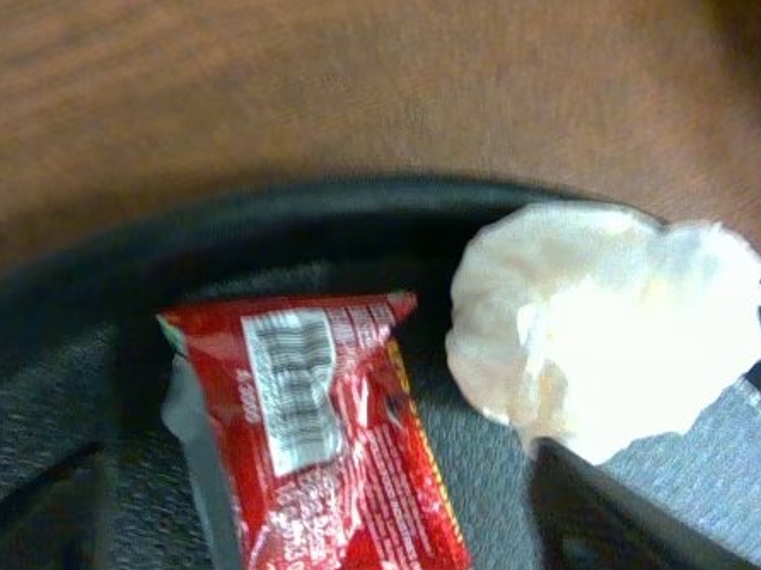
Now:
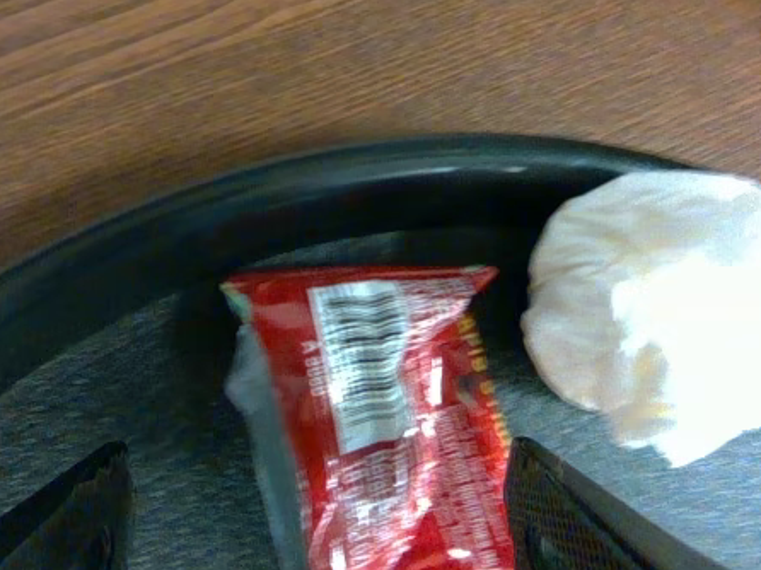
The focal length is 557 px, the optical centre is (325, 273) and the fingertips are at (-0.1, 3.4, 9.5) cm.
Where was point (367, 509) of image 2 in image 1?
[301, 529]
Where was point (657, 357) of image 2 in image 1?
[556, 376]
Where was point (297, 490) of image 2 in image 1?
[234, 513]
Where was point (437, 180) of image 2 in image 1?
[359, 215]
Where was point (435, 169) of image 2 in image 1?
[357, 206]
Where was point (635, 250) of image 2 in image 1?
[538, 278]
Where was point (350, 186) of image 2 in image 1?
[279, 222]
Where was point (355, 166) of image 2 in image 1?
[284, 203]
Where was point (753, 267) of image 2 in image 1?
[639, 291]
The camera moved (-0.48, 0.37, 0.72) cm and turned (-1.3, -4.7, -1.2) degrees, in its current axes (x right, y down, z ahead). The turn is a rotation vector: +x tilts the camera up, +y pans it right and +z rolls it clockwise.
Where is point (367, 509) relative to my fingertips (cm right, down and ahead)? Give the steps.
Same point in image 1: (301, 529)
Lens distortion: small
With the camera's turn undone = (301, 529) rotated by (1.3, 4.7, 1.2) degrees = (342, 514)
Parallax in x = 342 - 367 = -25 px
Pixels from centre = 342 - 325 = 17 px
Depth = (focal length * move right - pixels from centre * move ahead) / parallax = (557 * (-0.48) - 17 * 0.72) / (-25) = (-267.36 - 12.24) / (-25) = -279.6 / (-25) = 11.2 cm
Right of the camera = (x - centre x) * depth / focal length = (367 - 325) * 11.2 / 557 = 0.8 cm
Down from the camera = (y - centre y) * depth / focal length = (509 - 273) * 11.2 / 557 = 4.7 cm
From the fingertips = (right, down, depth) - fingertips = (0.8, 4.7, 11.2) - (-0.1, 3.4, 9.5) = (0.9, 1.3, 1.7) cm
Is that point where the fingertips would close? no
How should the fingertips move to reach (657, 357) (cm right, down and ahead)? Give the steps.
Same point in image 1: (556, 376)
Lens distortion: small
With the camera's turn undone = (556, 376) rotated by (1.3, 4.7, 1.2) degrees = (608, 372)
Parallax in x = 608 - 657 = -49 px
Pixels from centre = 608 - 325 = 283 px
Depth = (focal length * move right - pixels from centre * move ahead) / parallax = (557 * (-0.48) - 283 * 0.72) / (-49) = (-267.36 - 203.76) / (-49) = -471.12 / (-49) = 9.6 cm
Right of the camera = (x - centre x) * depth / focal length = (657 - 325) * 9.6 / 557 = 5.7 cm
Down from the camera = (y - centre y) * depth / focal length = (357 - 273) * 9.6 / 557 = 1.4 cm
From the fingertips = (right, down, depth) - fingertips = (5.7, 1.4, 9.6) - (-0.1, 3.4, 9.5) = (5.8, -2.0, 0.1) cm
Is that point where the fingertips would close? no
